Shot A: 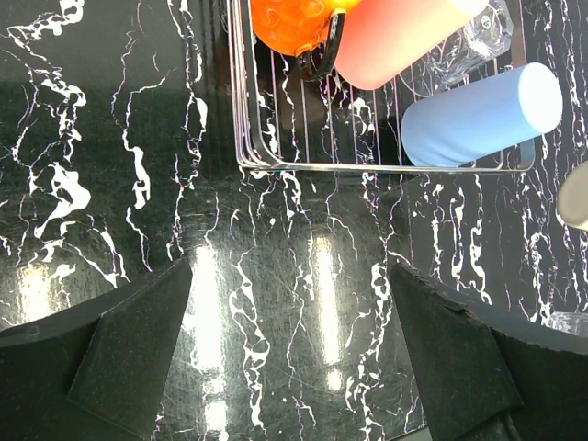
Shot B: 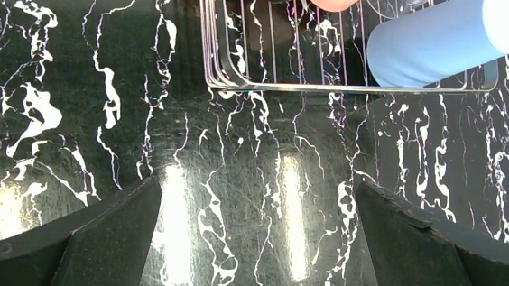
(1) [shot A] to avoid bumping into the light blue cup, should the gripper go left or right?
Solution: left
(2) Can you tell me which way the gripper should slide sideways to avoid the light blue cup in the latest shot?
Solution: left
